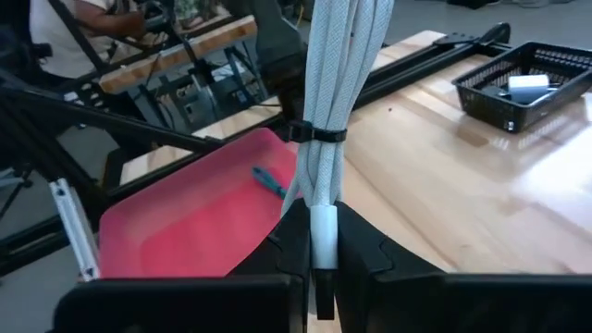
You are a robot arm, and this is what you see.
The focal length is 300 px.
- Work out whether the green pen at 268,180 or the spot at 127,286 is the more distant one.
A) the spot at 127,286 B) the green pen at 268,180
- B)
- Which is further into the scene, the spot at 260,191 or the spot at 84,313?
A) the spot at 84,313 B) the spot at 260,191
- B)
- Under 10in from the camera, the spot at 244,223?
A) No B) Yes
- A)
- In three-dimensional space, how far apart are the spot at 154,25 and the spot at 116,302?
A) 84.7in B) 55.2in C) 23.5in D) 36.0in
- B)
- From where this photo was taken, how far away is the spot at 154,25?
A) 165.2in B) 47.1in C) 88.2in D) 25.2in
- B)
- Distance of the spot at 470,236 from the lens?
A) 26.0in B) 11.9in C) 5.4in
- B)
